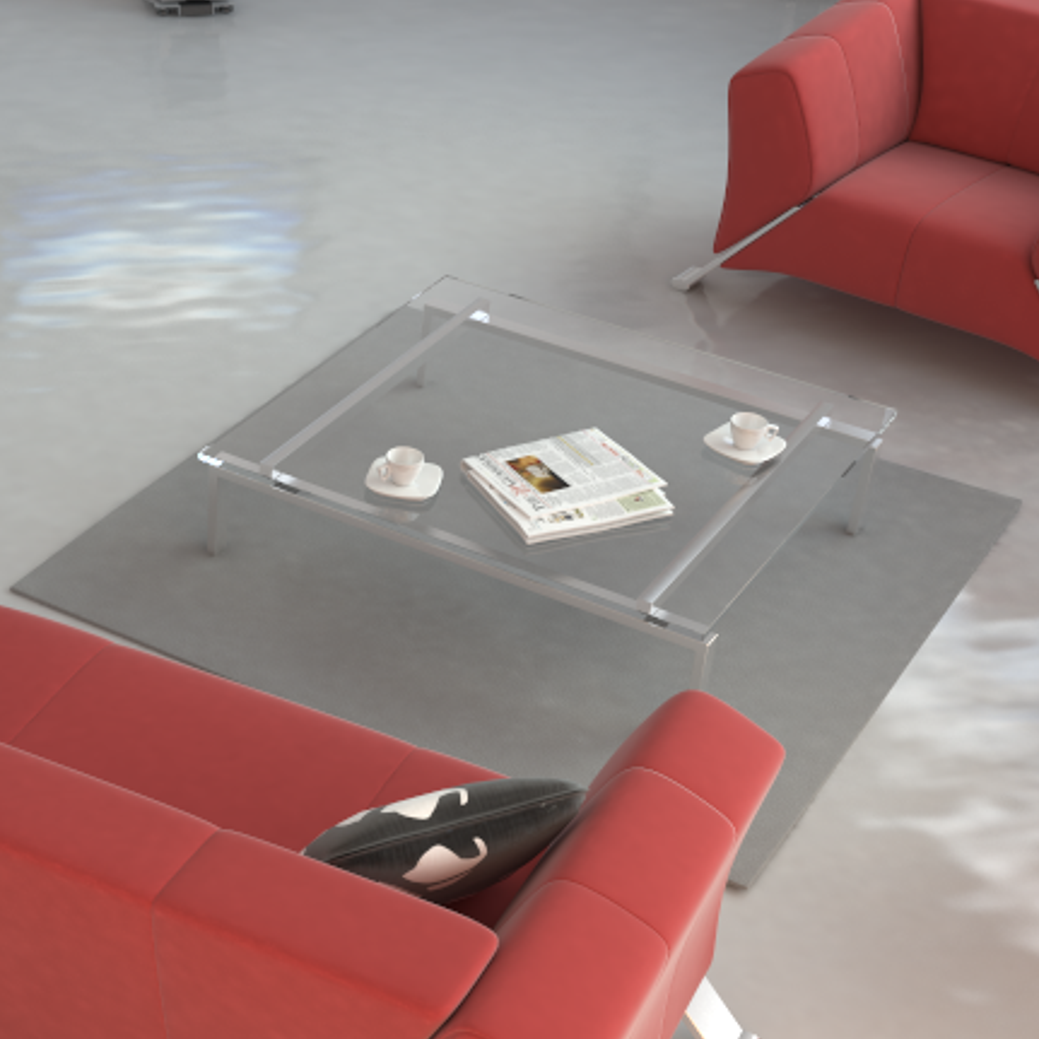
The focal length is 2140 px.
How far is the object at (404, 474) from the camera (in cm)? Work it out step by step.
Endpoints: (366, 474), (443, 474)
Real size ≈ 16.0 cm
Apparent size = 443 − 366 = 77 px
Depth = focal length × real size / apparent size = 2140 × 16.0 / 77 = 444.7 cm
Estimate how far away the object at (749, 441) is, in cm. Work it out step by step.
Endpoints: (725, 457), (772, 422)
Real size ≈ 12.7 cm
Apparent size = √((772 − 725)² + (457 − 422)²) = 59 px
Depth = focal length × real size / apparent size = 2140 × 12.7 / 59 = 460.6 cm
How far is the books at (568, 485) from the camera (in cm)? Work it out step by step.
Endpoints: (463, 460), (674, 509)
Real size ≈ 45.2 cm
Apparent size = √((674 − 463)² + (509 − 460)²) = 217 px
Depth = focal length × real size / apparent size = 2140 × 45.2 / 217 = 445.8 cm
